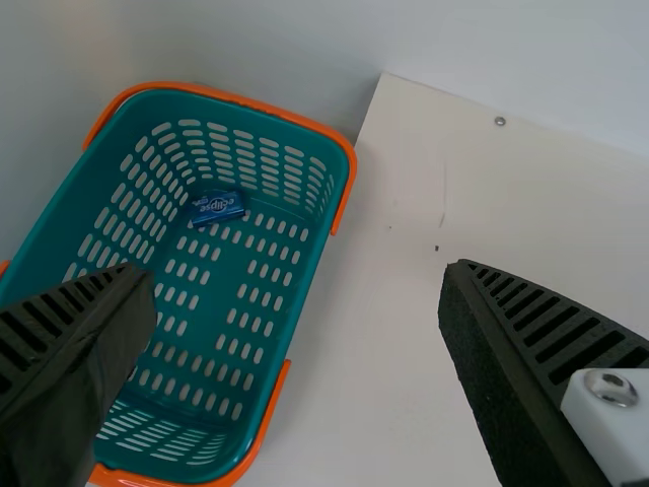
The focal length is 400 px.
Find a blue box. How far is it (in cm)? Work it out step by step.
Position in the image: (217, 208)
Endpoints: (193, 212), (243, 200)
Apparent size = sqrt((243 - 193)^2 + (212 - 200)^2) = 51 px
Actual size ≈ 7.5 cm
Distance = focal length * actual size / apparent size = 400 * 7.5 / 51 = 58.8 cm
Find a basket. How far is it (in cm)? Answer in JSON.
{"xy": [340, 187], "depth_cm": 40.0}
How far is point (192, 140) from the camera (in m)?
0.523
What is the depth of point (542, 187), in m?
0.491
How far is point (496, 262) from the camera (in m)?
0.450
